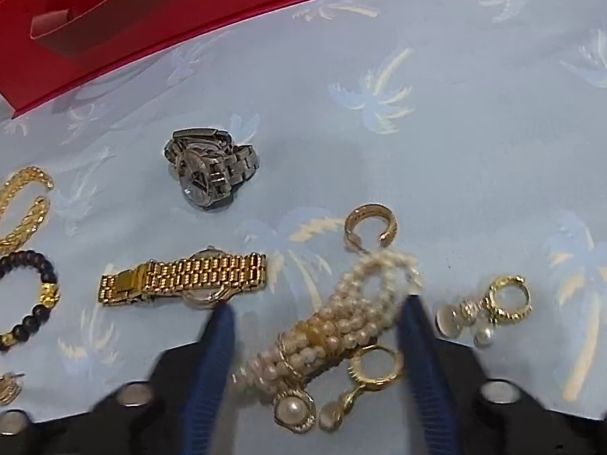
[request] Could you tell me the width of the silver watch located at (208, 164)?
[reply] Approximately 0.030 meters.
